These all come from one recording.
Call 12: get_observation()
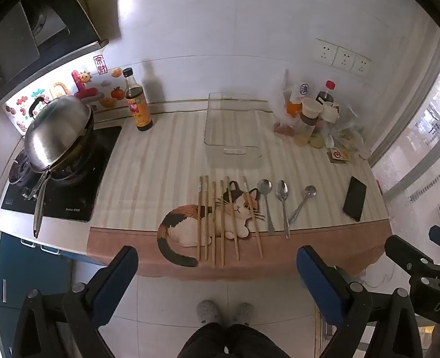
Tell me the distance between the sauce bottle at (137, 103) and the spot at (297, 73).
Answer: 55.8 centimeters
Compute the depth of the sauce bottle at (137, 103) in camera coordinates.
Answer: 55.0 centimeters
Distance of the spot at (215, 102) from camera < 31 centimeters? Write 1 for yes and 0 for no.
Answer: 0
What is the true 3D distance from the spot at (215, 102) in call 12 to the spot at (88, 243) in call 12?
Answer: 64.7 centimeters
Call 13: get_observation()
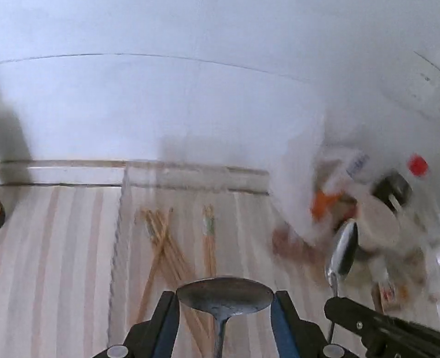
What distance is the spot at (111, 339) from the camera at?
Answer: 30.0 centimeters
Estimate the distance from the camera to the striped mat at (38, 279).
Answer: 32.1 centimeters
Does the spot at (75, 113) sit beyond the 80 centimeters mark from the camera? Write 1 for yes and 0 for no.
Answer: 0
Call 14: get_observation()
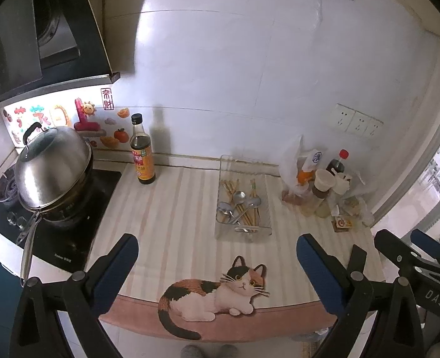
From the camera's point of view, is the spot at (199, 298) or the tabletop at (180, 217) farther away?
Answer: the tabletop at (180, 217)
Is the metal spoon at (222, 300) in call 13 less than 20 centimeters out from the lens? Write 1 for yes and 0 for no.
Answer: 1
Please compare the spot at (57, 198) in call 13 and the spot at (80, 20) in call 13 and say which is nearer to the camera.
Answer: the spot at (80, 20) in call 13
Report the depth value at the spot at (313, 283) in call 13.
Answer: 42.3 centimeters
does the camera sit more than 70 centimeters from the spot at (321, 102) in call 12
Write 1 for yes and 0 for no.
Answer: 0
